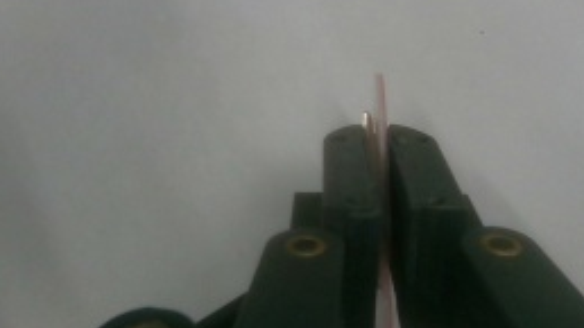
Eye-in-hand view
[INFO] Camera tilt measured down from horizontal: 65°
